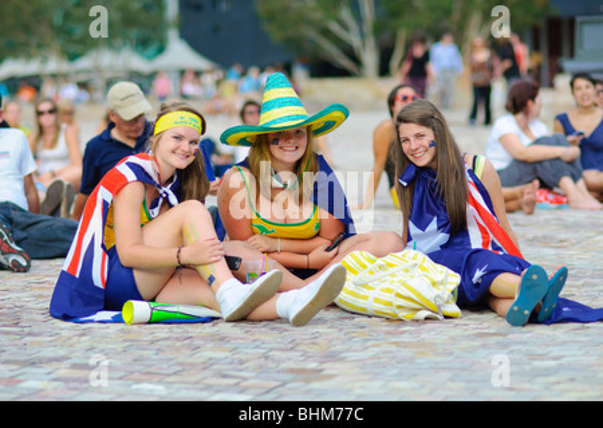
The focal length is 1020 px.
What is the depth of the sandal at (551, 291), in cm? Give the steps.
Edge pixels: (563, 266), (540, 321)
True span ≈ 28.2 cm
Span in pixels = √((563 − 540)² + (321 − 266)²) = 60 px
Depth = focal length × true span / span in pixels = 1020 × 28.2 / 60 = 479.4 cm
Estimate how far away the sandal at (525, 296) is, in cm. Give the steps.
Edge pixels: (541, 266), (515, 326)
True span ≈ 30.3 cm
Span in pixels = √((541 − 515)² + (326 − 266)²) = 65 px
Depth = focal length × true span / span in pixels = 1020 × 30.3 / 65 = 475.5 cm
